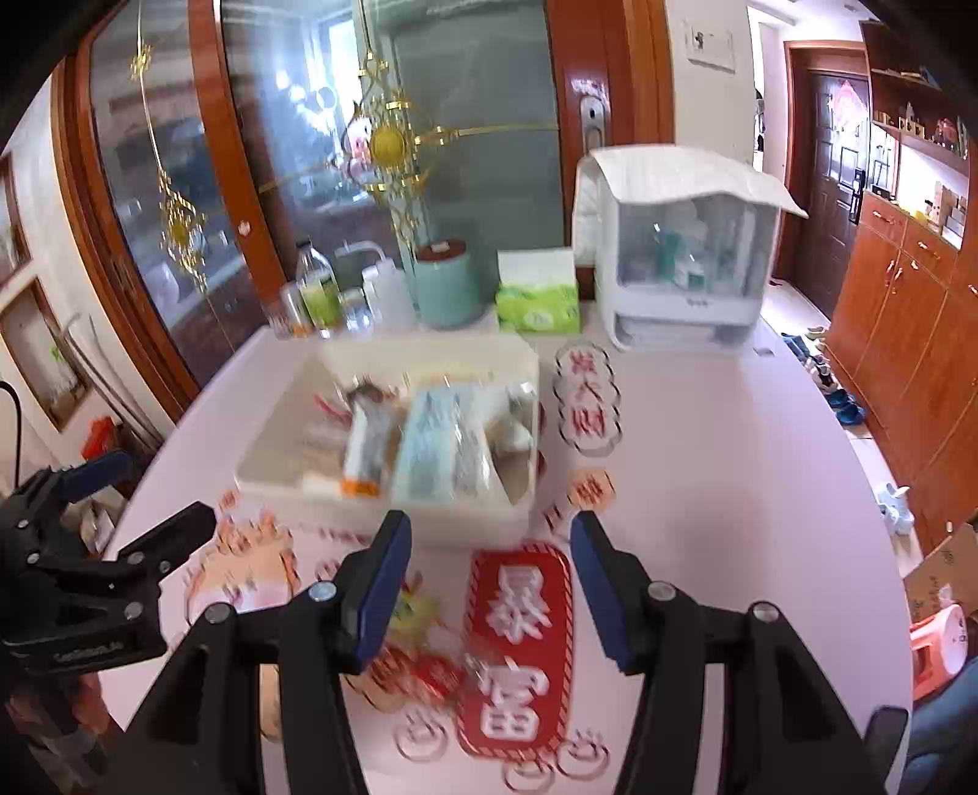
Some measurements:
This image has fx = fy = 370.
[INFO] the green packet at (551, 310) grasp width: 7 cm.
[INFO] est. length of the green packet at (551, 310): 13 cm.
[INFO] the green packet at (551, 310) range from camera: 55 cm.
